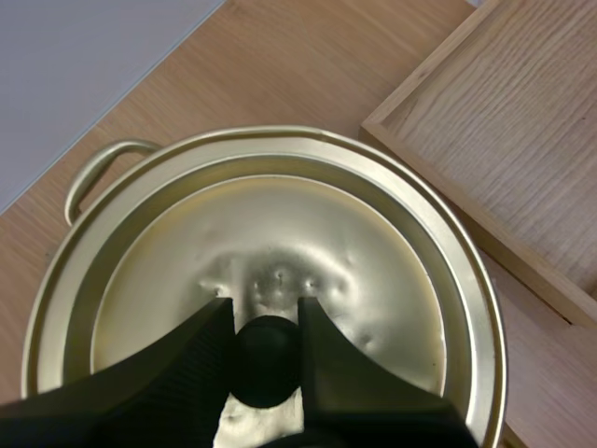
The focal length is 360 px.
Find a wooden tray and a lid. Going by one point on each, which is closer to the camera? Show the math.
Wooden tray: at (492, 119), depth ≈ 21.5 cm
Lid: at (262, 217), depth ≈ 14.7 cm
Compare the depths: 14.7 < 21.5
Closer to the camera: lid
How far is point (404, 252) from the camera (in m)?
0.143
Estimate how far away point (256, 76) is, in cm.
24.7
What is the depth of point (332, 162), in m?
0.143
